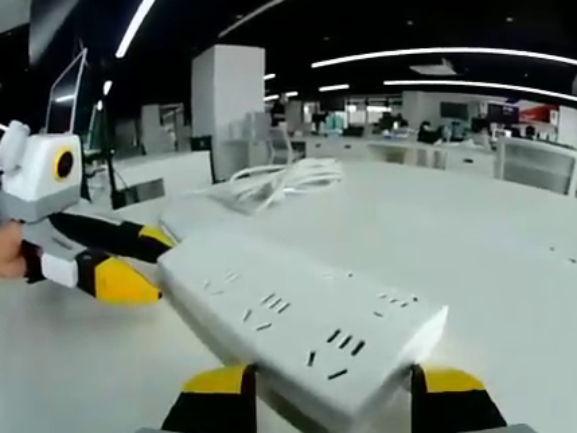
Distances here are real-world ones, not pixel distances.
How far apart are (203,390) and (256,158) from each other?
396.0 centimetres

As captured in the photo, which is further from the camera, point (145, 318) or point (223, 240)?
point (223, 240)

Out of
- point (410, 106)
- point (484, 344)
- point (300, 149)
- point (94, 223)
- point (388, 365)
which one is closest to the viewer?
point (388, 365)

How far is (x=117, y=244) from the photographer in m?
0.22

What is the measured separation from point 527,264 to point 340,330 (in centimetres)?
22.4

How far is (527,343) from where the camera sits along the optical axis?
11.2 centimetres

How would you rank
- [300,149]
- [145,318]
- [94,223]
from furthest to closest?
[300,149]
[94,223]
[145,318]

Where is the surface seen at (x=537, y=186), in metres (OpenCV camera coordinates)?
(1.153, -0.181, 0.957)

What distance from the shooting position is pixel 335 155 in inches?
108.38

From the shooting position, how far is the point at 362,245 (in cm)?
27.1

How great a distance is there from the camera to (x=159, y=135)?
5090mm

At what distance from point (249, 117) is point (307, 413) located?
14.230 feet

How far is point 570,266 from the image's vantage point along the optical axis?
18.0cm

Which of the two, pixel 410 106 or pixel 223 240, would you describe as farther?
pixel 410 106

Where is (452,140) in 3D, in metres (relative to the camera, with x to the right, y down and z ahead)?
(1.818, -0.916, 2.770)

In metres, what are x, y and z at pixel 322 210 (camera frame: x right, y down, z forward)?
(0.046, -0.009, 0.393)

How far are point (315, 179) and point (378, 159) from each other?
2.34 meters

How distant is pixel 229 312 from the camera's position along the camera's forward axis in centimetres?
14.2

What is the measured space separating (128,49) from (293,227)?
5120 mm

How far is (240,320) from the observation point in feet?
0.44

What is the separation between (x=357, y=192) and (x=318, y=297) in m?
0.38

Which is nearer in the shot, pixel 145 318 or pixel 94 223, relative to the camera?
pixel 145 318

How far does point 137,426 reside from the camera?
92 mm
